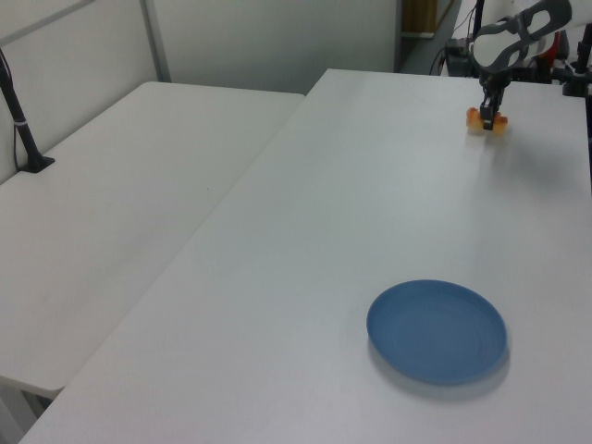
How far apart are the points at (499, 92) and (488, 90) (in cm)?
5.1
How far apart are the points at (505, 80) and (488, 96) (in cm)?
5.6
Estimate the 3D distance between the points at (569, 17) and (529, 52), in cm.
17.8
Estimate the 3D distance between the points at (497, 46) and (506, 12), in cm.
13.0
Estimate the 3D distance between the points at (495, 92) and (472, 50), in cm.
12.1
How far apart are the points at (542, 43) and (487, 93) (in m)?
0.208
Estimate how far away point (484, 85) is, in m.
1.393
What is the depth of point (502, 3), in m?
1.236
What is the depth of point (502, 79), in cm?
136.3
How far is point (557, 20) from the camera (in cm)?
104.2
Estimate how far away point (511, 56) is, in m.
1.180
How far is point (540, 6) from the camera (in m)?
1.058
